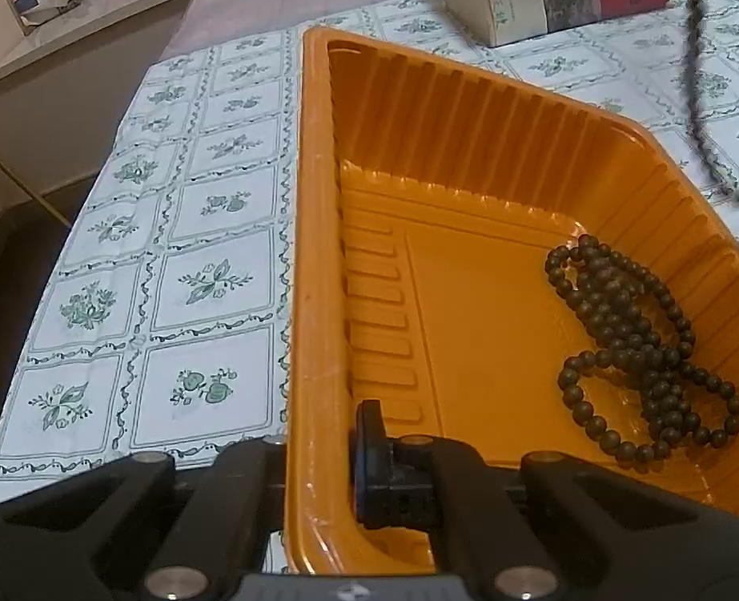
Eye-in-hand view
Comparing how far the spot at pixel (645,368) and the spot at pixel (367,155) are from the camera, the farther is the spot at pixel (367,155).
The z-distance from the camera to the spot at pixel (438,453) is 10.1 cm.
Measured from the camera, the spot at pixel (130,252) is 41.4 cm away.
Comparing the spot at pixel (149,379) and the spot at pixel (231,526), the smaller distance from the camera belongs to the spot at pixel (231,526).
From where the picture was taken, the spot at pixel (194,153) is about 49.8 cm away.
